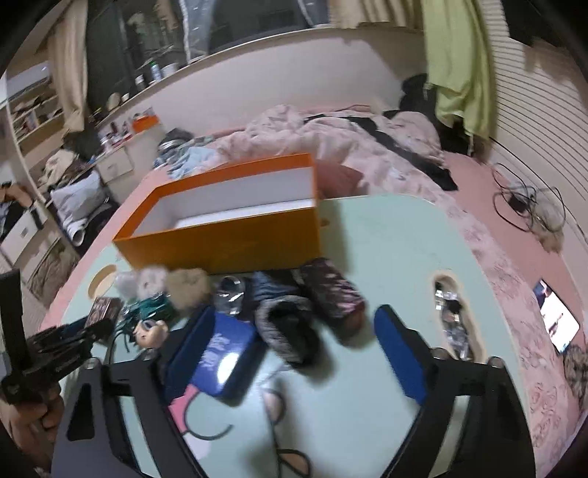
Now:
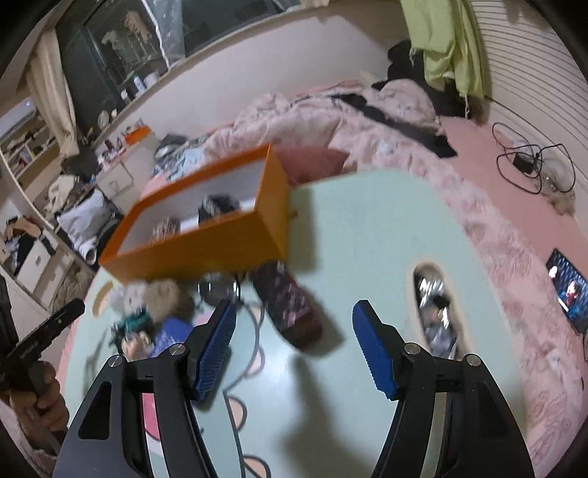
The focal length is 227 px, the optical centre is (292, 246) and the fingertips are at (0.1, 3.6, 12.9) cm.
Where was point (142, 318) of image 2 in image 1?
[161, 304]
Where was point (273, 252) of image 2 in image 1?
[315, 251]
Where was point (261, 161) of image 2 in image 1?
[301, 167]
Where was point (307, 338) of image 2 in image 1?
[355, 329]
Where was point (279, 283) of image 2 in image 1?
[333, 276]
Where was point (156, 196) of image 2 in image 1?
[177, 185]
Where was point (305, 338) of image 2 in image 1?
[353, 329]
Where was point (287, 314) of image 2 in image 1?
[341, 304]
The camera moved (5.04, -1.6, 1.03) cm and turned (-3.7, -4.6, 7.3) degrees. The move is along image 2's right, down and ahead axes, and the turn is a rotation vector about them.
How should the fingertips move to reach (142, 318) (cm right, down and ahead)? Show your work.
In image 1: (161, 304)
Lens distortion: too large to triangulate
Depth ≈ 18.4 cm
Right of the camera ≈ -15.1 cm
Down from the camera ≈ 7.2 cm
Offset = (right, down, depth) - fingertips = (-15.1, 7.2, 18.4) - (0.1, 3.6, 12.9) = (-15.2, 3.6, 5.5) cm
Would the fingertips close on that exact spot? no
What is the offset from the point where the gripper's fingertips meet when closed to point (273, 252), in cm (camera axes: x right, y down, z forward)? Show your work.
In image 1: (315, 251)
Lens distortion: small
Without the rotation = (315, 251) rotated by (3.7, 4.6, -7.3) degrees = (333, 232)
Shift in x = 333 - 273 = 60 px
Pixels from centre = 333 - 292 = 41 px
Depth = (focal length · move right - pixels from centre · move ahead) / shift = (227 · 5.04 - 41 · 1.03) / 60 = (1144.08 - 42.23) / 60 = 1101.85 / 60 = 18.4 cm
Right of the camera = (x - centre x) · depth / focal length = (273 - 292) · 18.4 / 227 = -1.5 cm
Down from the camera = (y - centre y) · depth / focal length = (252 - 246) · 18.4 / 227 = 0.5 cm
Offset = (right, down, depth) - fingertips = (-1.5, 0.5, 18.4) - (0.1, 3.6, 12.9) = (-1.6, -3.1, 5.5) cm
Would the fingertips close on that exact spot? no
